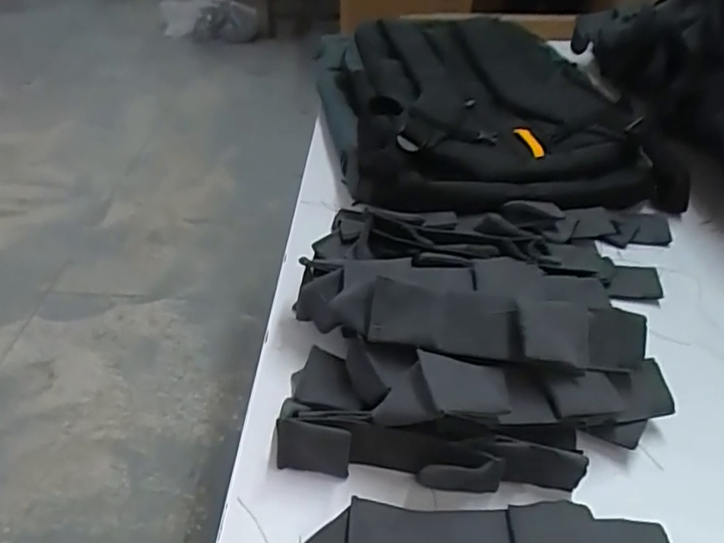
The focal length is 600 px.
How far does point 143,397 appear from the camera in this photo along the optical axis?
1535 mm

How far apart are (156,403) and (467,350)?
127.0cm

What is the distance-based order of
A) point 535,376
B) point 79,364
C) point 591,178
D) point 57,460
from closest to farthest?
point 535,376
point 591,178
point 57,460
point 79,364

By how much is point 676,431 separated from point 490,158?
331 mm

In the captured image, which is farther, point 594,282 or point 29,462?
point 29,462

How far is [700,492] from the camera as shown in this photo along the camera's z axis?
42.0 centimetres

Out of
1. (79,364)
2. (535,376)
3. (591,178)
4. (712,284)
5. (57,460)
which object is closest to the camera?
(535,376)

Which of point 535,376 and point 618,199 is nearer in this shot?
point 535,376

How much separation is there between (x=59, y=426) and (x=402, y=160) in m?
1.268

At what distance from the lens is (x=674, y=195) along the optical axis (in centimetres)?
67.2

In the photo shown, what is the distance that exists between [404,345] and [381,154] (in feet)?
0.919

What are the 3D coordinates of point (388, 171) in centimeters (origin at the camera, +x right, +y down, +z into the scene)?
(2.6, -10.3, 62.2)

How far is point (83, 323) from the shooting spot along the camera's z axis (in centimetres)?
188.3

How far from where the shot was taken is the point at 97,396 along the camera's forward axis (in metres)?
1.567

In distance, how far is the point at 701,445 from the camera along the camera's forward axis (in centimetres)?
44.6

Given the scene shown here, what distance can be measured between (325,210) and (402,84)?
318 mm

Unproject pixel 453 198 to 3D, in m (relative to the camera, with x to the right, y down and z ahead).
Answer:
(0.094, -0.075, 0.629)

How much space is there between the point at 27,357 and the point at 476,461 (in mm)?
1722

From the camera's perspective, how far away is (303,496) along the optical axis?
1.321ft

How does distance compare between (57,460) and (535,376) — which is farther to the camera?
(57,460)

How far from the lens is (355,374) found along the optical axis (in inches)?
16.93

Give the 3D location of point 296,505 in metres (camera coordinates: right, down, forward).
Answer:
(-0.043, 0.154, 0.396)

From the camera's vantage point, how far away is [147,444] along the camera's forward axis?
4.590ft
